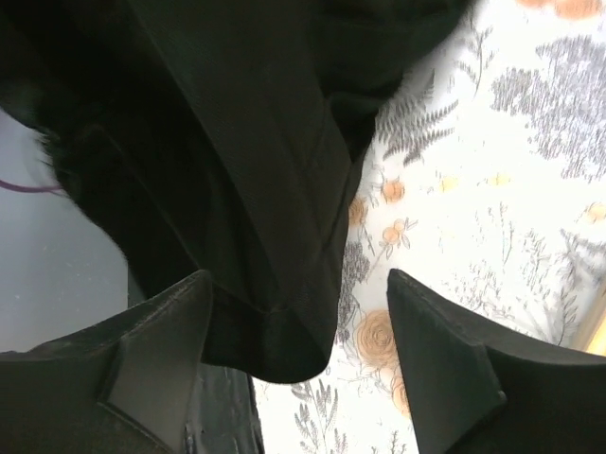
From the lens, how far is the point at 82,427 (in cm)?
6.6

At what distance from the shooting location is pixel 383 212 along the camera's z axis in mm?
298

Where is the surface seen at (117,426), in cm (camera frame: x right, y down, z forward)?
(-3.8, 4.0, 7.5)

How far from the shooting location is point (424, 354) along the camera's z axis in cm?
10.4

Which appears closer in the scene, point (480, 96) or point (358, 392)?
point (358, 392)

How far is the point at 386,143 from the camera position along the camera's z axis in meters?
0.320

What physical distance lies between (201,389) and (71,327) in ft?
0.600

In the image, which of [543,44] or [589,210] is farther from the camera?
[543,44]

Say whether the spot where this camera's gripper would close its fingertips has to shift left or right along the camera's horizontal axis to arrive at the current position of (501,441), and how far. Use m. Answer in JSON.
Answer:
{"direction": "right", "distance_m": 0.038}

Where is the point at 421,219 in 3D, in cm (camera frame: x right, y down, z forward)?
(9.0, -0.9, 28.4)

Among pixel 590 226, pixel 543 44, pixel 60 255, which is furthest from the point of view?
pixel 60 255

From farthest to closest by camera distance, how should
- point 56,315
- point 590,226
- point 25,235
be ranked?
point 25,235
point 56,315
point 590,226

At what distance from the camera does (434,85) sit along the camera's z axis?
32.3 cm

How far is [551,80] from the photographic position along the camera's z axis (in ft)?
0.932

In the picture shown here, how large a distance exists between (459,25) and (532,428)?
36.6 cm

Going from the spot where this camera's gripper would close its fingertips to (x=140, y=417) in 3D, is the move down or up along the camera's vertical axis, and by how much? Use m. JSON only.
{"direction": "down", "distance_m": 0.024}

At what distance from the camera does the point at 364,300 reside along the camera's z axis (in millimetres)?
278

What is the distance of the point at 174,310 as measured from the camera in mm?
107

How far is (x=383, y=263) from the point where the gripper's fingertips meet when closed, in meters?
0.147

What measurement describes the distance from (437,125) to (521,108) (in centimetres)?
6.2

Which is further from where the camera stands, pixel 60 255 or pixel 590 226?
pixel 60 255

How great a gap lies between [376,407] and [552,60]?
29.6cm

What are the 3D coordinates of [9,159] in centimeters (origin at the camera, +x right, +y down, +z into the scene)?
(-46.0, -11.3, 57.6)

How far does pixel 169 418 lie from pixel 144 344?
30mm

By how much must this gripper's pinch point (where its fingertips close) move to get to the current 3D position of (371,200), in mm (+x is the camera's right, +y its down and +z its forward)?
(57, -45, 157)

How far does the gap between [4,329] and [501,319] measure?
517mm

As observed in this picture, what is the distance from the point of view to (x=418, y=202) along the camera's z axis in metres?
0.289
